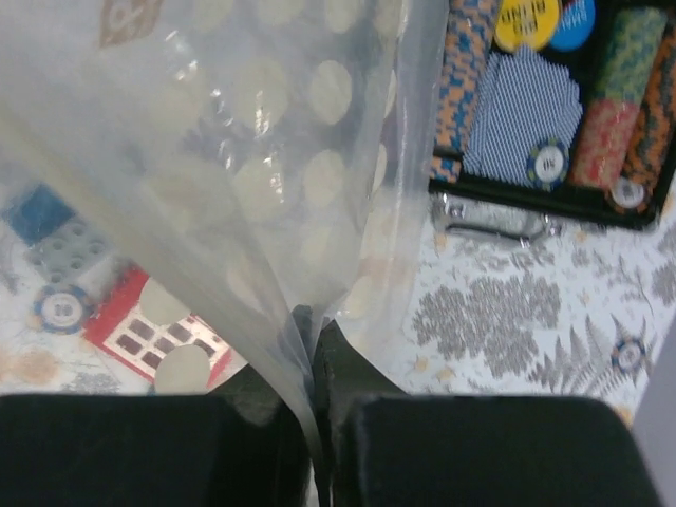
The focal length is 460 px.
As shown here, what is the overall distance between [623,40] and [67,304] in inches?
18.56

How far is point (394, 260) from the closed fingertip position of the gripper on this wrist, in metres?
0.246

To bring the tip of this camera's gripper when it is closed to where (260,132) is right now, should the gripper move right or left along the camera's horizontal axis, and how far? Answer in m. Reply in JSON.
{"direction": "left", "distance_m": 0.044}

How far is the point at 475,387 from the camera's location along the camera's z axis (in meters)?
0.448

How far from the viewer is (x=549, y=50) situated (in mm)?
372

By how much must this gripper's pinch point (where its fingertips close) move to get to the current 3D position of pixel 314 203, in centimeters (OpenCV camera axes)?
(-0.8, -5.4, 16.2)

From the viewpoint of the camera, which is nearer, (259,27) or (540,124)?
(259,27)

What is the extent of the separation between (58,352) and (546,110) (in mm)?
425

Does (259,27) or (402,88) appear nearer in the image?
(259,27)

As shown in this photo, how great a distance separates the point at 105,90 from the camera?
0.301 meters

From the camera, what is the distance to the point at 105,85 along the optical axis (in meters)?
0.302

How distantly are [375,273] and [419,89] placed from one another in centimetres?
14.7

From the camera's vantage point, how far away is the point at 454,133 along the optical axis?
0.333m

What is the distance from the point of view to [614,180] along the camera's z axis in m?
0.381

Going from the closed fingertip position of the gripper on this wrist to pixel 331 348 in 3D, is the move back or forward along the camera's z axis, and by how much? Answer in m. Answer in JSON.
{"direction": "back", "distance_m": 0.046}

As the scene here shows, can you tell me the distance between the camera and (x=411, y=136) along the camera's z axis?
34.2 cm

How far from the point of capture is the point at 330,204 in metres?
0.311

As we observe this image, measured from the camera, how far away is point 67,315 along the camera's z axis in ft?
1.081

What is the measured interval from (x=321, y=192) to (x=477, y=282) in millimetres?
190

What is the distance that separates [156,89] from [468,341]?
0.339 metres

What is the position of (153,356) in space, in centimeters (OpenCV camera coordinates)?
(-13.4, 7.5, 32.3)

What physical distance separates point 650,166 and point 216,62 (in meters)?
0.359

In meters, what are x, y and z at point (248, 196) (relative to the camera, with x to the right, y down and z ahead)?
(-0.061, -0.038, 0.306)

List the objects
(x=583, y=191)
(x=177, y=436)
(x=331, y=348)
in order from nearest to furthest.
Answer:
(x=177, y=436), (x=331, y=348), (x=583, y=191)

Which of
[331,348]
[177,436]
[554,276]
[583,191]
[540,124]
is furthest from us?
[554,276]

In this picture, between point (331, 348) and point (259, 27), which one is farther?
point (259, 27)

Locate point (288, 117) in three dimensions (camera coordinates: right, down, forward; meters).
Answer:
(-0.034, -0.091, 0.307)
